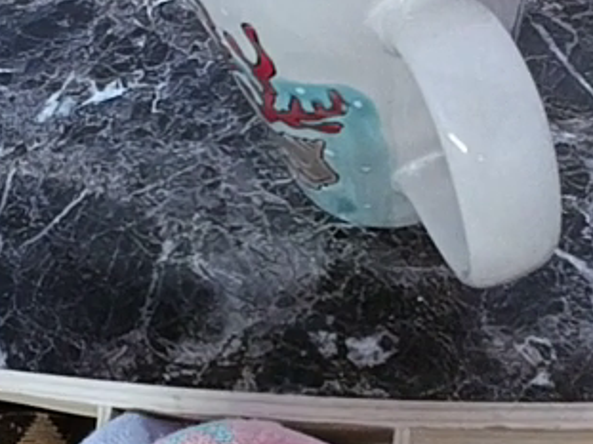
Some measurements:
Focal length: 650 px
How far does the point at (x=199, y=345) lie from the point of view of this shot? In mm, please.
In this image, the depth of the point at (x=199, y=345) is roughly 219 millimetres.
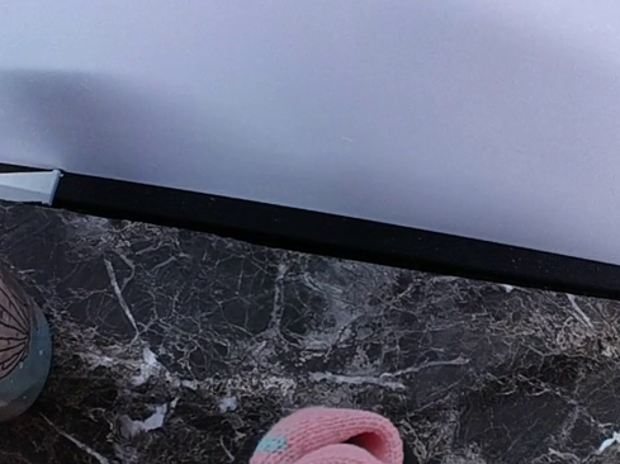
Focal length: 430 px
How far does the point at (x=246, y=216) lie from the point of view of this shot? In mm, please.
In this image, the depth of the point at (x=246, y=216) is roughly 255 millimetres.
